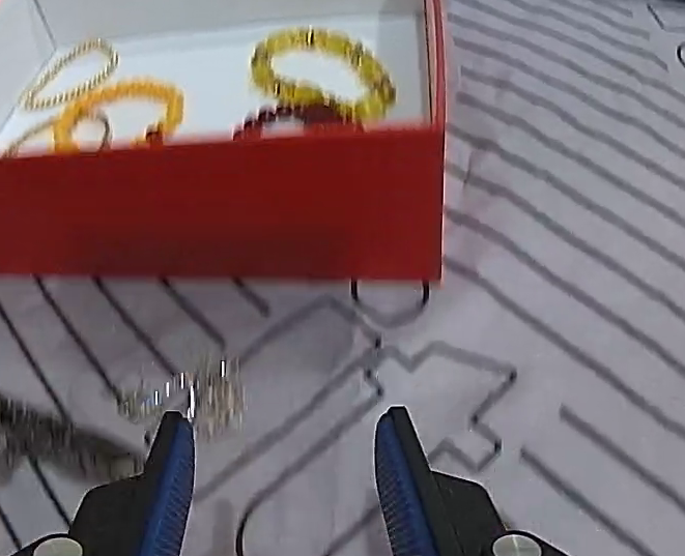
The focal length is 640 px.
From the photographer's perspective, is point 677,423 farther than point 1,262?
No

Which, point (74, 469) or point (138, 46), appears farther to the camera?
point (138, 46)

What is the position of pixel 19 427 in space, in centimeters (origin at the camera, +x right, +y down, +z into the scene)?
(-10.5, 4.9, 18.8)

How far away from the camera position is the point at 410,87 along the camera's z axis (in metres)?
0.279

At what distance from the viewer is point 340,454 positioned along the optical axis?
0.587 ft

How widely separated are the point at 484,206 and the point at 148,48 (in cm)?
21.3

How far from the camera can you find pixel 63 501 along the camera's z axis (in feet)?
0.576

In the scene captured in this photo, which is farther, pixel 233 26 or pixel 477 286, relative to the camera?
pixel 233 26

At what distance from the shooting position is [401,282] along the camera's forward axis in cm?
21.3

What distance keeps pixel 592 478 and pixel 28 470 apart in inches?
6.75

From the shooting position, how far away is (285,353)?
0.660 feet

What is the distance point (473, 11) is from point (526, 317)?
0.625 feet

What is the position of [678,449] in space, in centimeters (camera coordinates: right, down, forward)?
(9.9, 5.0, 16.5)

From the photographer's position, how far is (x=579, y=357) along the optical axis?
7.42 inches

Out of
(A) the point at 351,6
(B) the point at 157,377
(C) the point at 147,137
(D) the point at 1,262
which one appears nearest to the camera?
(B) the point at 157,377

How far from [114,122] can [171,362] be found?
14.3 centimetres

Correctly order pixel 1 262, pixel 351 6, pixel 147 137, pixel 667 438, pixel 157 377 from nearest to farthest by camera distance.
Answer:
1. pixel 667 438
2. pixel 157 377
3. pixel 1 262
4. pixel 147 137
5. pixel 351 6

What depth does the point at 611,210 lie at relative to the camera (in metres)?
0.222

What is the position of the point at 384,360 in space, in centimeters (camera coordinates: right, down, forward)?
(1.3, 2.5, 19.6)

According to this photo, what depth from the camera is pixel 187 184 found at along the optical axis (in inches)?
7.19

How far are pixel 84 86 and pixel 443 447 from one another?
258mm

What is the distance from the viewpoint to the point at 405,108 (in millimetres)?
270

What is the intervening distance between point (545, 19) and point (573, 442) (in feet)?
0.747
